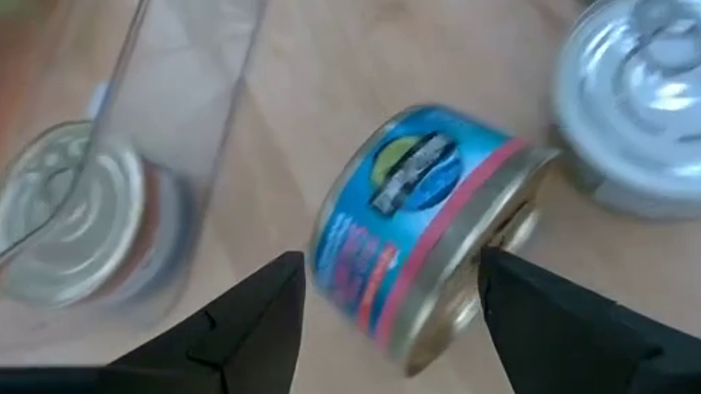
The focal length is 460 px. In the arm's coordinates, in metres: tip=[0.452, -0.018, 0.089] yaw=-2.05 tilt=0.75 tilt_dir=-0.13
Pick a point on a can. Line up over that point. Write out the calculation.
Can: pixel (423, 236)
Where the gripper would land: (397, 268)
Offset right in the picture ≈ 0.007 m
Offset up in the picture ≈ 0.007 m
Picture right, in the arm's axes = (cos(yaw), sin(yaw)) = (cos(-2.05), sin(-2.05)) = (-0.461, -0.887)
Picture up, in the arm's axes = (-sin(yaw), cos(yaw)) = (0.887, -0.461)
Move = offset right * picture right + offset up * picture up = 0.007 * (-0.461, -0.887) + 0.007 * (0.887, -0.461) = (0.003, -0.009) m
Target = tip + move = (0.452, -0.018) + (0.003, -0.009) = (0.455, -0.027) m
Length of the move = sqrt(0.003^2 + (-0.009)^2) = 0.009 m
Lined up before the move (within 0.02 m)? 0.009 < 0.02, so yes
